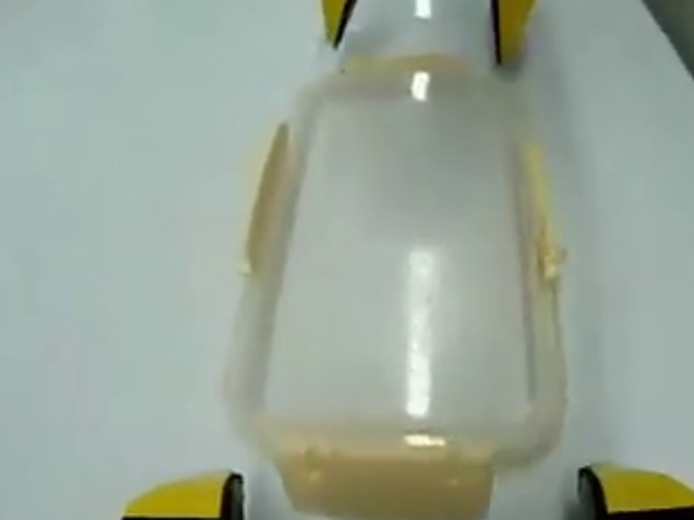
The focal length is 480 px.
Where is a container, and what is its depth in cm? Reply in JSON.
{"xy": [395, 368], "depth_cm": 15.8}
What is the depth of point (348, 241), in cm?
18.5
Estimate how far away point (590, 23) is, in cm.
26.9
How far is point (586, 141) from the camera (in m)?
0.211
